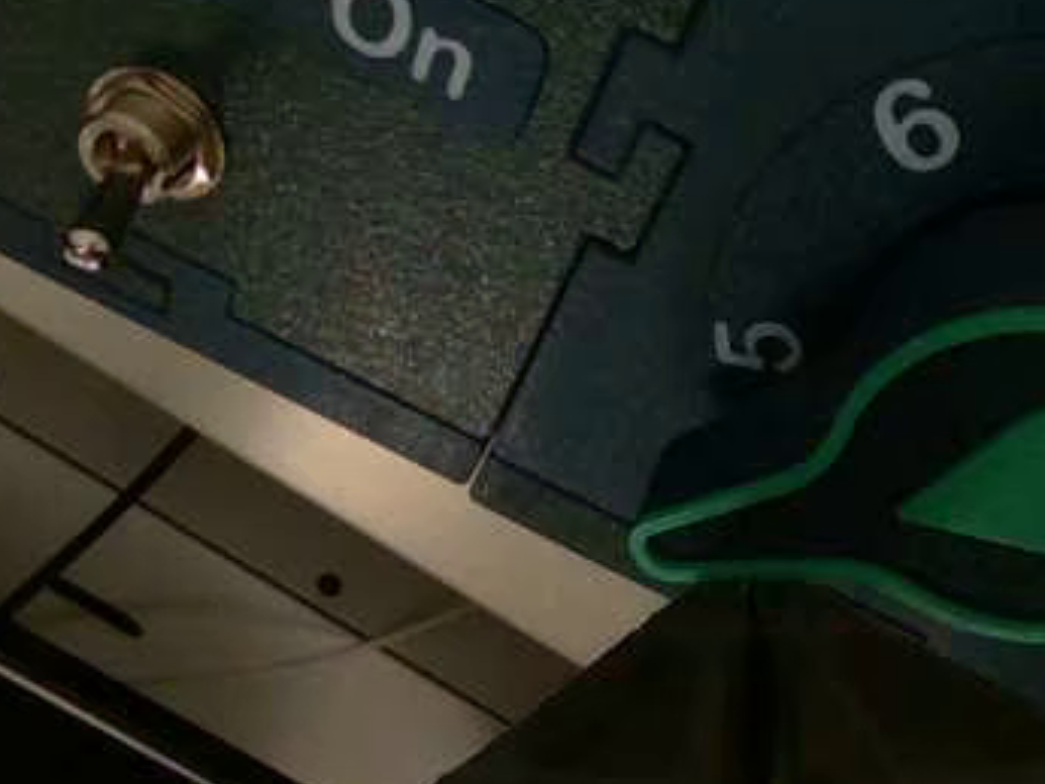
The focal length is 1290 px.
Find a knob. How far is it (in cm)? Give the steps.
Pixel: (152, 161)
Endpoints: (83, 164), (217, 188)
Size in pixels = sqrt((217 - 83)**2 + (188 - 164)**2) = 136 px
Actual size ~ 1.5 cm
Distance from the camera = focal length * actual size / size in pixels = 1290 * 1.5 / 136 = 14.2 cm
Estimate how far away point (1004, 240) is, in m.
0.122
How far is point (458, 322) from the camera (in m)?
0.156
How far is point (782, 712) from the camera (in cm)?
11.8
